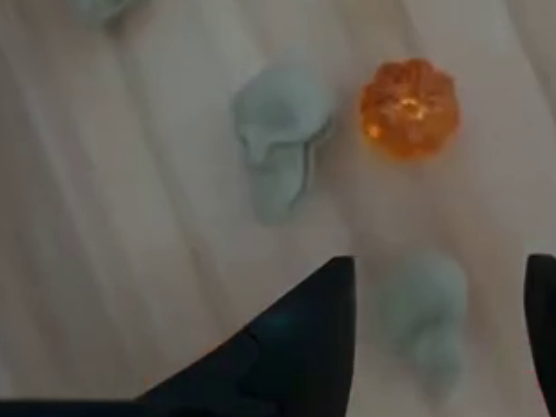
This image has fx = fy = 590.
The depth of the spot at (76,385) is 6 in.
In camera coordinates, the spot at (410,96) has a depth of 5 in.
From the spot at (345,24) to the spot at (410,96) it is 1 in.
